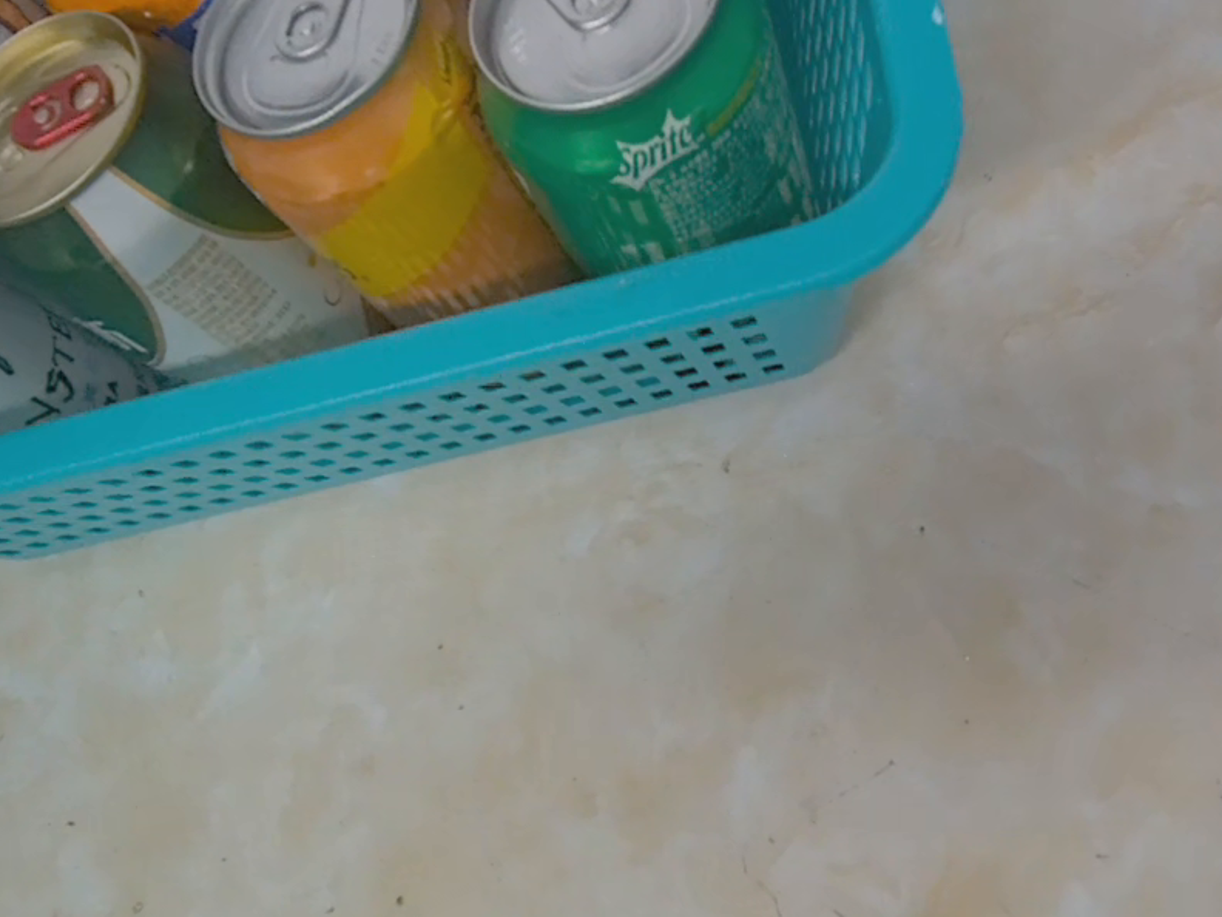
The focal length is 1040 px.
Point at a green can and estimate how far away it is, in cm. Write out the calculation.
Pixel: (639, 110)
Edge pixels: (484, 112), (774, 32)
Size in pixels = sqrt((774 - 484)^2 + (112 - 32)^2) = 301 px
True size ≈ 6.1 cm
Depth = focal length * true size / size in pixels = 1040 * 6.1 / 301 = 21.1 cm
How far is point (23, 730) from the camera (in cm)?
31.6
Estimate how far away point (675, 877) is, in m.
0.258
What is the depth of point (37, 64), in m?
0.241
